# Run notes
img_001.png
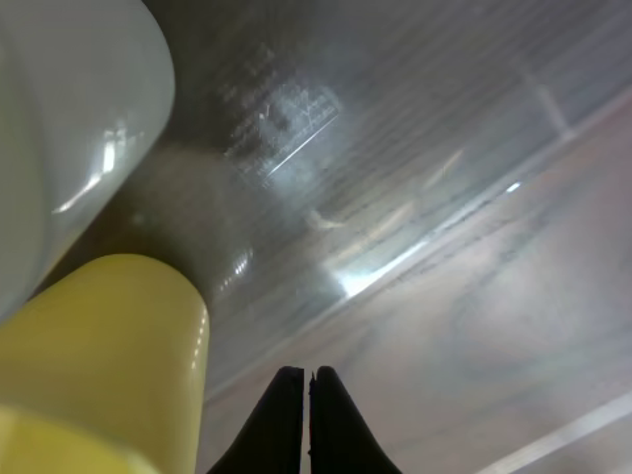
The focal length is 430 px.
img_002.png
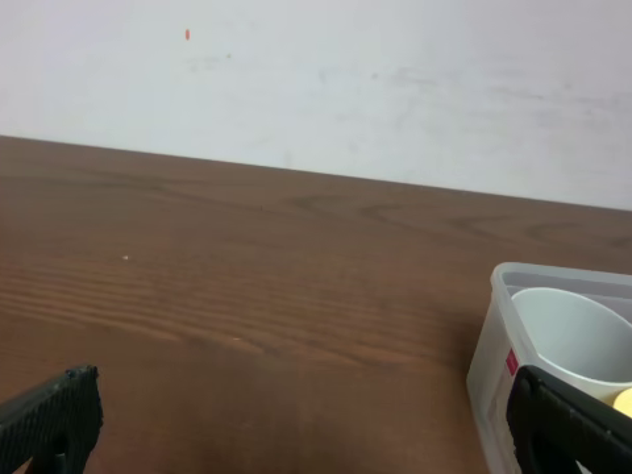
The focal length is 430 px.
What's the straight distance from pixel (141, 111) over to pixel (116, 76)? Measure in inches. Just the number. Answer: 2.1
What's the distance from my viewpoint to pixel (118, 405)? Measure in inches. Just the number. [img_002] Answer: 10.5
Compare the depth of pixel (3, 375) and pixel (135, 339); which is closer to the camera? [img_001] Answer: pixel (3, 375)
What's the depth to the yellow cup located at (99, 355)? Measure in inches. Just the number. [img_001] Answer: 3.9
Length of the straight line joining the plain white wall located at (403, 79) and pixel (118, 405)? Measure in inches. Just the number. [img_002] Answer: 18.4
